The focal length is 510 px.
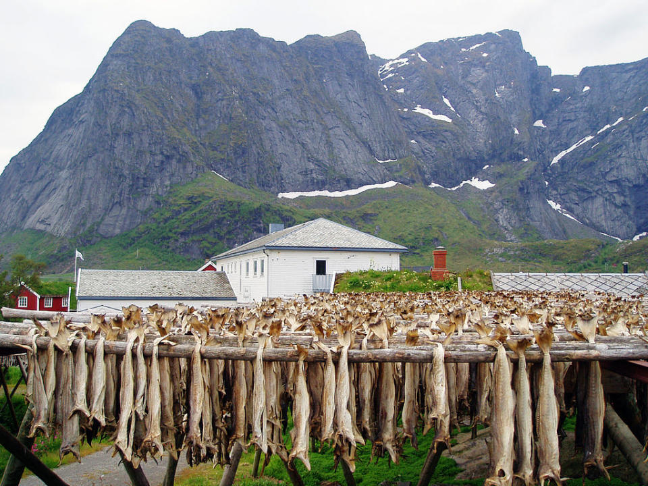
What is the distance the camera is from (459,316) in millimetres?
4652

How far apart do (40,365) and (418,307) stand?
4872mm

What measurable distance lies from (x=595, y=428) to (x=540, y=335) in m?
0.89

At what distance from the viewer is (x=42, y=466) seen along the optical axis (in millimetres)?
4215

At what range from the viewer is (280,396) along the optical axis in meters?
4.44

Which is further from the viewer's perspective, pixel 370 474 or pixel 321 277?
pixel 321 277

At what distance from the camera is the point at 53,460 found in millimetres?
11078

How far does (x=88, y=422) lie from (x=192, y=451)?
0.92 m

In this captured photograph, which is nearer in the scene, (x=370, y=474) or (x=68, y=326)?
(x=68, y=326)

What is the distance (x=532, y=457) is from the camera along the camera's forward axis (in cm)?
388

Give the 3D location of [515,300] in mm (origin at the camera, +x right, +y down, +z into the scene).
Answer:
(3093, 922, 8320)

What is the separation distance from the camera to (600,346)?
375 centimetres

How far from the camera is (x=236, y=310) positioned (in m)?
6.49

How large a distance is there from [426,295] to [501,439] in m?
7.00

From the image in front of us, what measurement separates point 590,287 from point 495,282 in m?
2.71

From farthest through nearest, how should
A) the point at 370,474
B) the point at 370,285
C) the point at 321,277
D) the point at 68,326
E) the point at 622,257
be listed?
the point at 622,257
the point at 321,277
the point at 370,285
the point at 370,474
the point at 68,326

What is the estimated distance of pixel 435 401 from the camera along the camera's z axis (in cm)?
393

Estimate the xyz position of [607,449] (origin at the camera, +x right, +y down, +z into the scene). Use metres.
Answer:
(3.51, 2.55, 6.37)

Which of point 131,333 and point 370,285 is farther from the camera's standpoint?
point 370,285

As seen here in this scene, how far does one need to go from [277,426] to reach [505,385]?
1.83 metres

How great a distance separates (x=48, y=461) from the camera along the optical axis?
36.0 feet

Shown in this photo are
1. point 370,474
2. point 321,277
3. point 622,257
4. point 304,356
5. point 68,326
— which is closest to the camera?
point 304,356

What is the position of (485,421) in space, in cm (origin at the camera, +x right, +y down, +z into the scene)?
(135, 149, 429)
